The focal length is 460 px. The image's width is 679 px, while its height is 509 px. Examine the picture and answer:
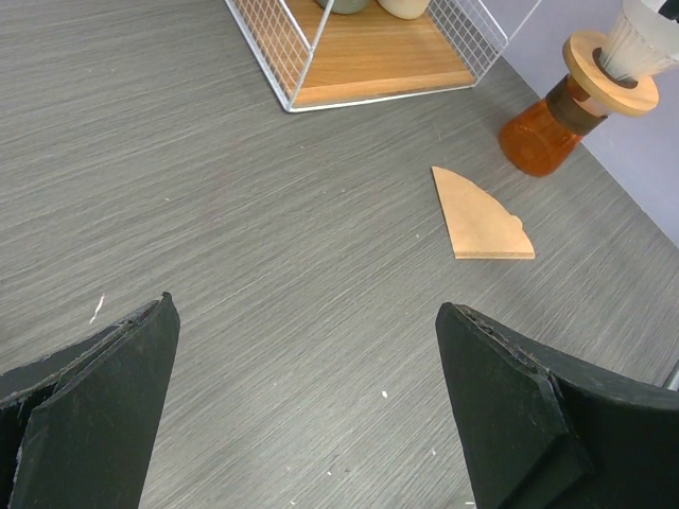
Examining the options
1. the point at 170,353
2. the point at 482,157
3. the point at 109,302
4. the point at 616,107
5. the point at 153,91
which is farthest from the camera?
the point at 482,157

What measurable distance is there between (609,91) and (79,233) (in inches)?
20.80

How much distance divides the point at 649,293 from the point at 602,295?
87 mm

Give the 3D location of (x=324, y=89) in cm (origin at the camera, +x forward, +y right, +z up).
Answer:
(51.5, -1.8, 18.6)

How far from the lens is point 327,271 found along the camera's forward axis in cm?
42.6

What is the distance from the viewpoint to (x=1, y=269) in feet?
1.06

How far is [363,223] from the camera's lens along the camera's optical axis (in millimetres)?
468

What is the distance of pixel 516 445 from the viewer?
9.5cm

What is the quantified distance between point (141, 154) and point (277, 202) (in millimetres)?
131

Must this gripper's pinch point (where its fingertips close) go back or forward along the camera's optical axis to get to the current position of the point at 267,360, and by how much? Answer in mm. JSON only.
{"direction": "forward", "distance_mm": 219}

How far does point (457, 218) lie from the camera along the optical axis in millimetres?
521

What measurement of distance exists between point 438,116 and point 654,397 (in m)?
0.56

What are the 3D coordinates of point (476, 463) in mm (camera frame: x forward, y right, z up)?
(117, 35, -53)

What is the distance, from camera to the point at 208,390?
0.34 metres

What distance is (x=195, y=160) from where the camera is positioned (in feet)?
1.40

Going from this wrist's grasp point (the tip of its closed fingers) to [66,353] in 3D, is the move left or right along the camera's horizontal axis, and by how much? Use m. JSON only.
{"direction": "left", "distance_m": 0.048}

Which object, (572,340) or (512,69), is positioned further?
(512,69)

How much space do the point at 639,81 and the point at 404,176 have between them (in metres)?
0.28

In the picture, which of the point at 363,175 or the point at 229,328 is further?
the point at 363,175

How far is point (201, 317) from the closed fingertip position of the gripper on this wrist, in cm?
23.9

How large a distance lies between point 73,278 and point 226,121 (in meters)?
0.21

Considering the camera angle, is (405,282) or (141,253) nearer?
(141,253)

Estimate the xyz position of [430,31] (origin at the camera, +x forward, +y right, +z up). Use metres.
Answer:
(0.651, 0.127, 0.316)

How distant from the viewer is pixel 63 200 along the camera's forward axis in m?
0.36

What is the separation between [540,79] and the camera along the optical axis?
711 millimetres

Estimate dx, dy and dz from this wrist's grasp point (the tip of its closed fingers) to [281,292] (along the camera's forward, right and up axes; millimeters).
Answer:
(251, -41, -14)

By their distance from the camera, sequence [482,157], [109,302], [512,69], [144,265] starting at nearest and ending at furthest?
[109,302] → [144,265] → [482,157] → [512,69]
